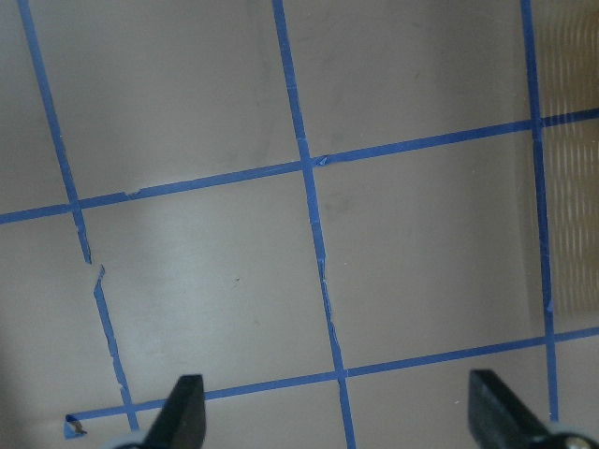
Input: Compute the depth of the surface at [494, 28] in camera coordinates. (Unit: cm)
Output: 42.6 cm from the camera.
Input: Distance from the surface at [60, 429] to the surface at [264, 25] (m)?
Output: Approximately 0.506 m.
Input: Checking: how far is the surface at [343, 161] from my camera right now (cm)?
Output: Looks like 45.0 cm.
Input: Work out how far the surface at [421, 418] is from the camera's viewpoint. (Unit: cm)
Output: Depth: 50.8 cm.
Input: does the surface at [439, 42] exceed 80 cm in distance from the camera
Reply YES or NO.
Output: NO
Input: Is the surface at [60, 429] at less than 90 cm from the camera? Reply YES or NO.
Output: YES
